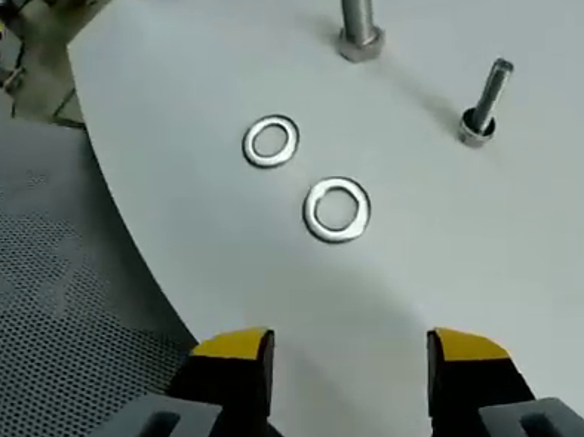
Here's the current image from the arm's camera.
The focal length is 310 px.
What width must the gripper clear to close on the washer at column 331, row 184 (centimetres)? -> 3.4 centimetres
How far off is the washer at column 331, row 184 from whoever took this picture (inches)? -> 6.7 inches
